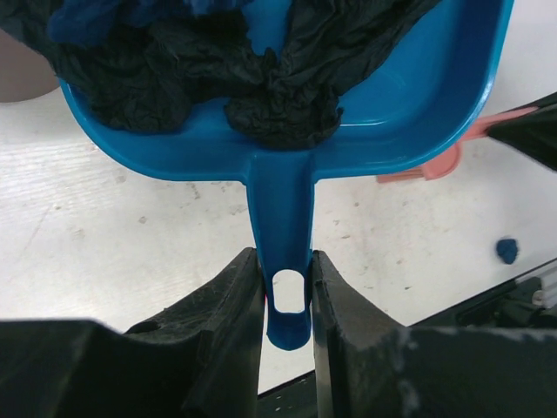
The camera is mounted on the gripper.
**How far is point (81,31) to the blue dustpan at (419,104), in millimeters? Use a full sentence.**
The vector from point (81,31) to the blue dustpan at (419,104) has a length of 98 millimeters.

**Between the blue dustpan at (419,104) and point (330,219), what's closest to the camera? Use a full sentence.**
Between the blue dustpan at (419,104) and point (330,219), the one more in the foreground is the blue dustpan at (419,104).

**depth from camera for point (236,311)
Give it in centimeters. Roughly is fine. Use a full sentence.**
The distance between the lens and point (236,311) is 9 centimeters.

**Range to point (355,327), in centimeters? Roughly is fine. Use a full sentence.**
From where the picture was taken, point (355,327) is about 7 centimeters away.

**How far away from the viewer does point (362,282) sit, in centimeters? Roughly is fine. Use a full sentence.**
The distance between the lens and point (362,282) is 50 centimeters.

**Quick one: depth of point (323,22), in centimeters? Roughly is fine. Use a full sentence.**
The distance from the camera to point (323,22) is 10 centimeters.

